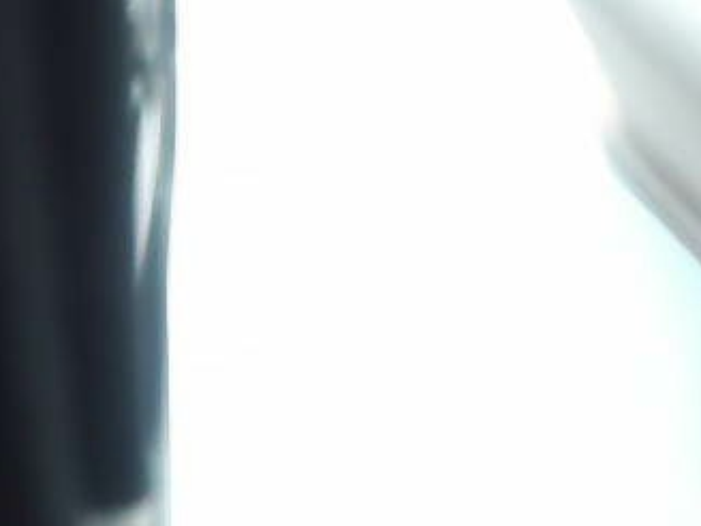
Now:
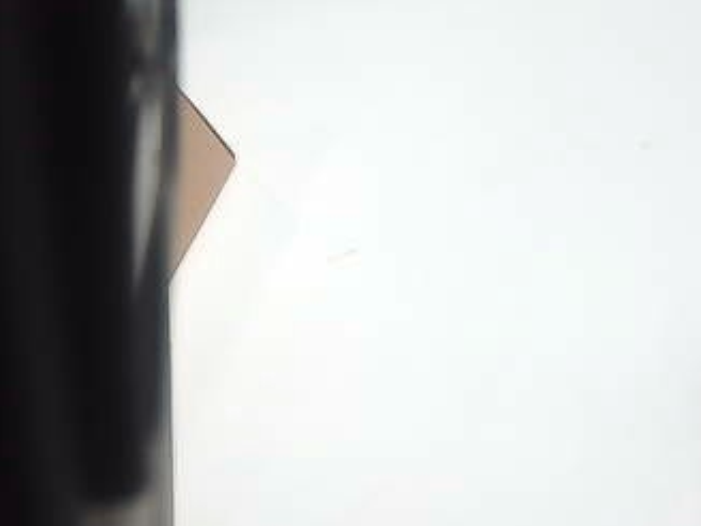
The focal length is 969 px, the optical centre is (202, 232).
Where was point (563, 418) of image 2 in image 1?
[362, 289]
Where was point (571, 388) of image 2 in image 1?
[367, 241]
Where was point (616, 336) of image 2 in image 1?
[408, 145]
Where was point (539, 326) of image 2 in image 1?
[322, 165]
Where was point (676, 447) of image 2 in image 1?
[502, 287]
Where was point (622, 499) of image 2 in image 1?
[447, 390]
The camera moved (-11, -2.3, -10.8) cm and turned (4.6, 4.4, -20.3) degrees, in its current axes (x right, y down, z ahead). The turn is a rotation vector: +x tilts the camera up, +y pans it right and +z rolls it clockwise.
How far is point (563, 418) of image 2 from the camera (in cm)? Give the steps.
In image 1: (362, 289)
Lens distortion: small
With the camera's turn undone = (362, 289) rotated by (-4.6, -4.4, 20.3) degrees = (246, 404)
Parallax in x = 246 − 563 = -317 px
Pixels from centre = 246 − 202 = 44 px
Depth = (focal length × move right − pixels from centre × move ahead) / parallax = (969 × (-11) − 44 × (-10.8)) / (-317) = (-10659 − (-475.2)) / (-317) = -10183.8 / (-317) = 32.1 cm
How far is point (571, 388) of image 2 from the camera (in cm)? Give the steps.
In image 1: (367, 241)
Lens distortion: small
With the camera's turn undone = (367, 241) rotated by (-4.6, -4.4, 20.3) degrees = (267, 361)
Parallax in x = 267 − 571 = -304 px
Pixels from centre = 267 − 202 = 65 px
Depth = (focal length × move right − pixels from centre × move ahead) / parallax = (969 × (-11) − 65 × (-10.8)) / (-304) = (-10659 − (-702)) / (-304) = -9957 / (-304) = 32.8 cm
